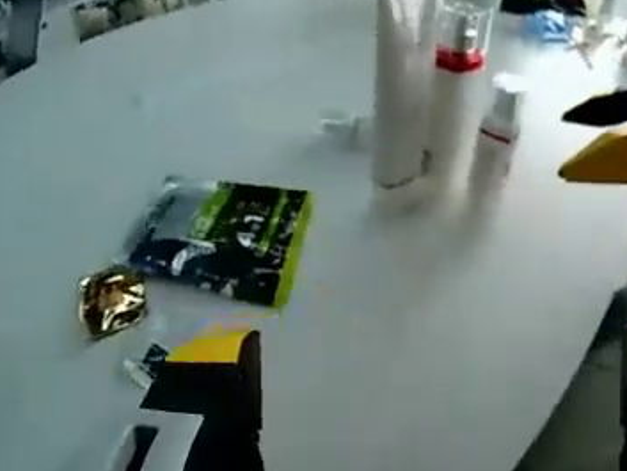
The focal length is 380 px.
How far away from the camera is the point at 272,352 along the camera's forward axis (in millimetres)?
234

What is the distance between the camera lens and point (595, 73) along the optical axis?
53.8cm

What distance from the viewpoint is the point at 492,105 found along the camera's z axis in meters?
0.231

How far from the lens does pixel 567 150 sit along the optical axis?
359 mm

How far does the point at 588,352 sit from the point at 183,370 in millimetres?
244

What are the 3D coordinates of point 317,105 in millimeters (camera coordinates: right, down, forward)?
(0, -158, 448)

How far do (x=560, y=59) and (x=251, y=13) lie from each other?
0.734 meters

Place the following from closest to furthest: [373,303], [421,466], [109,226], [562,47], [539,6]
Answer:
[421,466], [373,303], [109,226], [562,47], [539,6]

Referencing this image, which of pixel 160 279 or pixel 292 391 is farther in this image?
pixel 160 279

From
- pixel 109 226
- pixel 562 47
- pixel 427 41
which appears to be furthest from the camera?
pixel 562 47

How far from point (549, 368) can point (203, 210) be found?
294 mm

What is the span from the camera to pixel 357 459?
0.183m

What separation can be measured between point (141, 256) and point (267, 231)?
11.2 cm

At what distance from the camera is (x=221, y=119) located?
43.4 centimetres

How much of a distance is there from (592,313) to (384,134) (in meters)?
0.206

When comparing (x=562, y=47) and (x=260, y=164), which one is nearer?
(x=260, y=164)

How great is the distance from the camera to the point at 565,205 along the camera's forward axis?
29.7 cm

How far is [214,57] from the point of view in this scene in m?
0.593

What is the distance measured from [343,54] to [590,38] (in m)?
0.686

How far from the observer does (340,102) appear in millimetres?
453

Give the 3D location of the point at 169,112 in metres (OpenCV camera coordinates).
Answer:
(-0.200, -0.148, 0.459)

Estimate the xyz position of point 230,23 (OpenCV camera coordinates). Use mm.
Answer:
(-220, -455, 747)

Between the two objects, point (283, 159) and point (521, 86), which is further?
point (283, 159)
